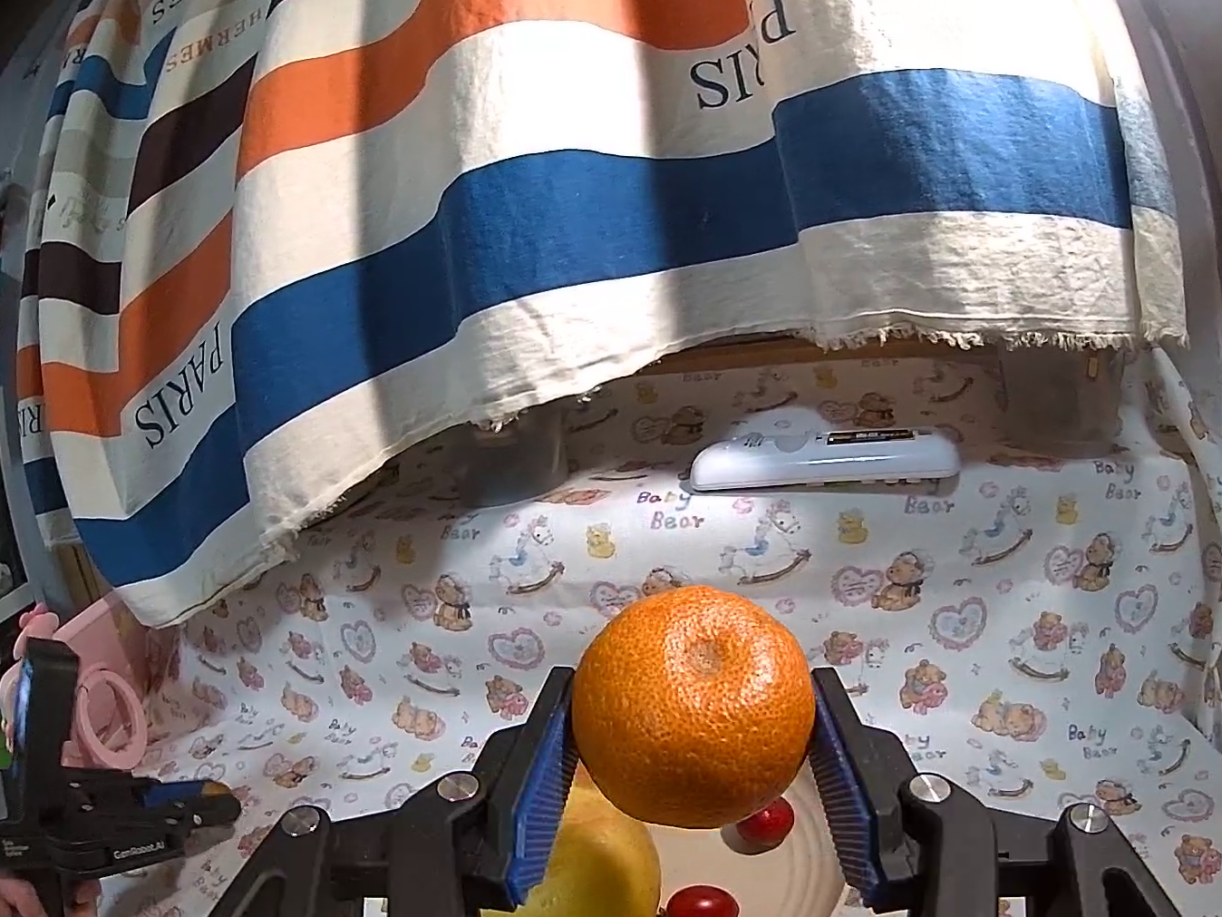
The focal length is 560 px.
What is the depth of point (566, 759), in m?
0.099
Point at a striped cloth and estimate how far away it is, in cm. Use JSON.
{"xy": [358, 191], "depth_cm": 21.1}
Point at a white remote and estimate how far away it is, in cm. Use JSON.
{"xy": [892, 453], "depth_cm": 25.8}
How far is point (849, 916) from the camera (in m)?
0.186
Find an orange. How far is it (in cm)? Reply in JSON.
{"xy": [691, 695], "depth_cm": 9.4}
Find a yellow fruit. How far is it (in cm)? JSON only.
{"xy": [590, 916], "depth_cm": 14.5}
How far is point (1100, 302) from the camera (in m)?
0.174
